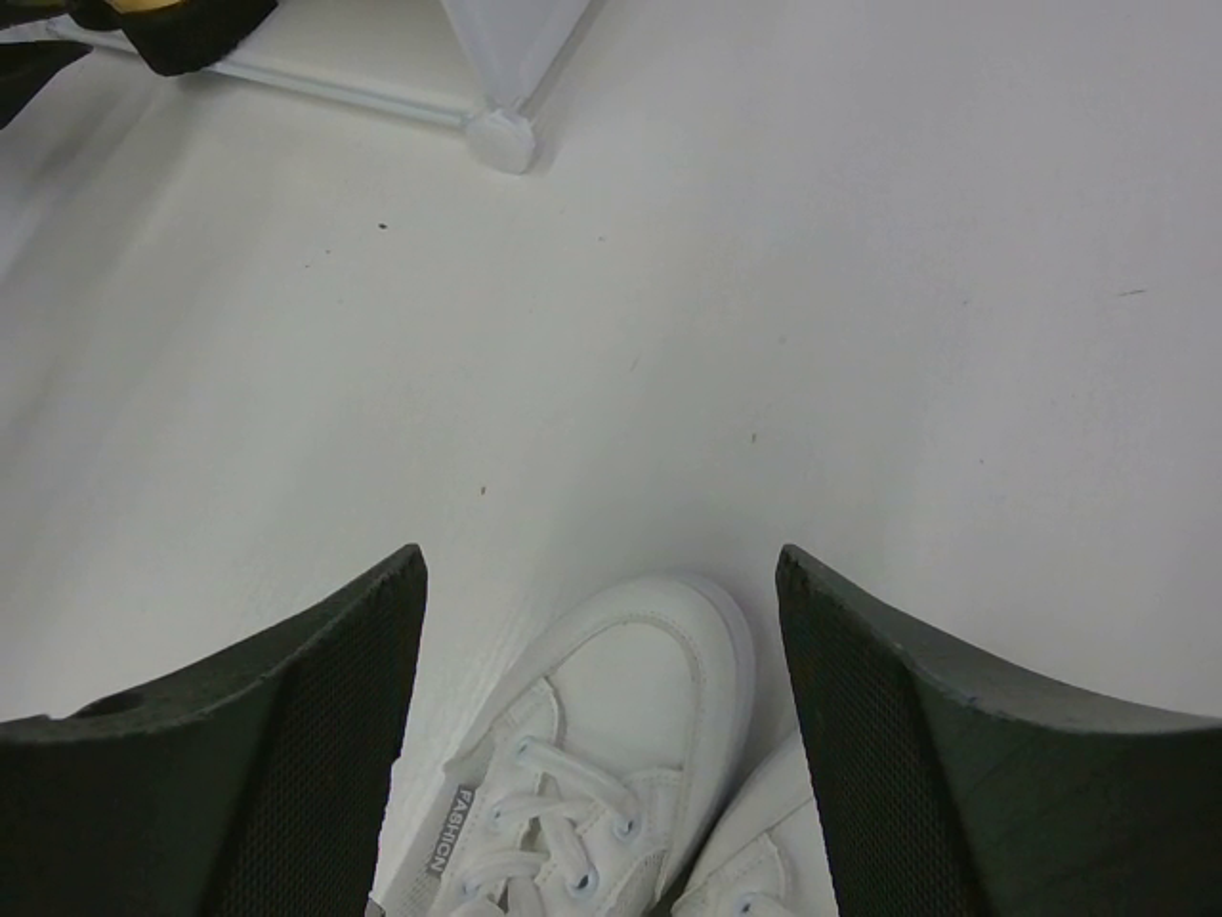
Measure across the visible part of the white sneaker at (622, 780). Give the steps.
Real size: about 8.3 cm
Edges: (478, 717), (711, 819)
Apparent size = sqrt((711 - 478)^2 + (819 - 717)^2) = 254 px
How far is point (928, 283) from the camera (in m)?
0.323
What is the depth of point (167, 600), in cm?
34.6
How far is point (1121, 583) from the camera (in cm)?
26.4
